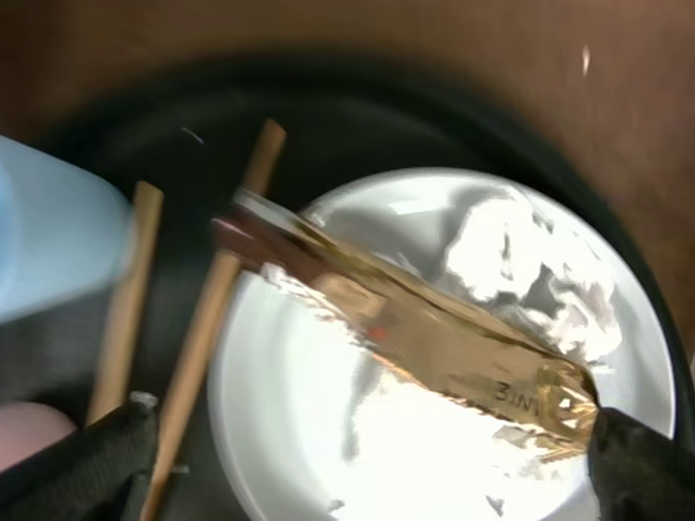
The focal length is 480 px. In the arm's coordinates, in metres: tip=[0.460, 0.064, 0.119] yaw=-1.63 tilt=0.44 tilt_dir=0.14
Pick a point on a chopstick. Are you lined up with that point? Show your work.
Chopstick: pixel (189, 373)
Going straight down, the gripper lands at: (390, 348)
Error right in the image ≈ -0.098 m
Error up in the image ≈ -0.023 m
Image right, in the arm's axes = (cos(yaw), sin(yaw)) = (cos(-1.63), sin(-1.63)) = (-0.059, -0.998)
Image up, in the arm's axes = (-sin(yaw), cos(yaw)) = (0.998, -0.059)
Move = error right × image right + error up × image up = -0.098 × (-0.059, -0.998) + (-0.023) × (0.998, -0.059) = (-0.017, 0.099) m
Goal = tip + move = (0.460, 0.064) + (-0.017, 0.099) = (0.443, 0.163) m
Distance to move = √((-0.017)² + 0.099²) = 0.100 m
Lined up (within 0.02 m)? 0.100 ≥ 0.02, so no
